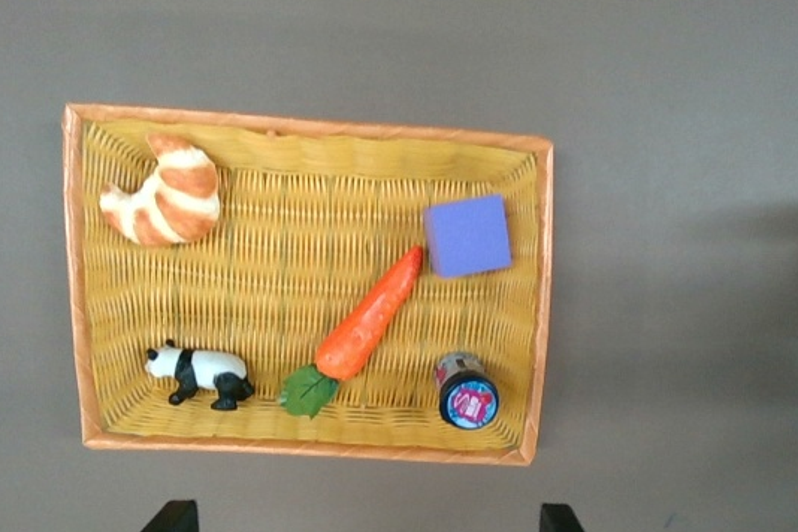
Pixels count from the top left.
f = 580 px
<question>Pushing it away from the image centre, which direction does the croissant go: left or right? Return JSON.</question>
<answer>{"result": "left"}</answer>
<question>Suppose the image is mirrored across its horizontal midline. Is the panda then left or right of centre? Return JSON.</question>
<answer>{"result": "left"}</answer>
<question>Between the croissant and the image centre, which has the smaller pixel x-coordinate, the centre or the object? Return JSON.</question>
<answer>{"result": "the object"}</answer>
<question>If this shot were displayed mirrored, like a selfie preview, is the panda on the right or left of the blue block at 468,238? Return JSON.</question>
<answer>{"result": "right"}</answer>
